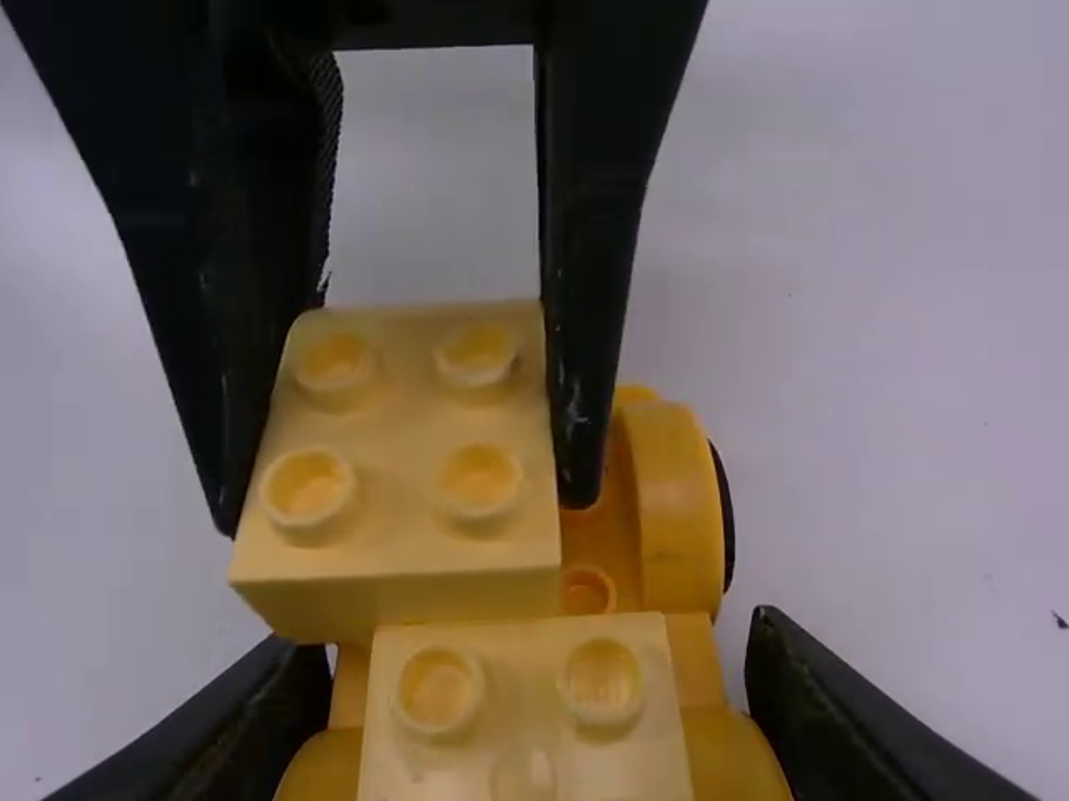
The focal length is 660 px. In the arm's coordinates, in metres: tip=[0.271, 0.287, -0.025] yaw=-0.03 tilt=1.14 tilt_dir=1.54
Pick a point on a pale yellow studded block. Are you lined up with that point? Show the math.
Pale yellow studded block: pixel (525, 720)
Going straight down, the gripper lands at: (541, 648)
Gap right in the image ≈ -0.001 m
Gap up in the image ≈ -0.017 m
Image right, in the arm's axes = (cos(yaw), sin(yaw)) = (cos(-0.03), sin(-0.03)) = (1.000, -0.030)
Image up, in the arm's axes = (-sin(yaw), cos(yaw)) = (0.030, 1.000)
Move = gap right × image right + gap up × image up = -0.001 × (1.000, -0.030) + (-0.017) × (0.030, 1.000) = (-0.002, -0.017) m
New position = tip + move = (0.271, 0.287) + (-0.002, -0.017) = (0.269, 0.270) m
Distance to move = √((-0.002)² + (-0.017)²) = 0.017 m
Lined up (within 0.02 m)? 0.017 < 0.02, so yes
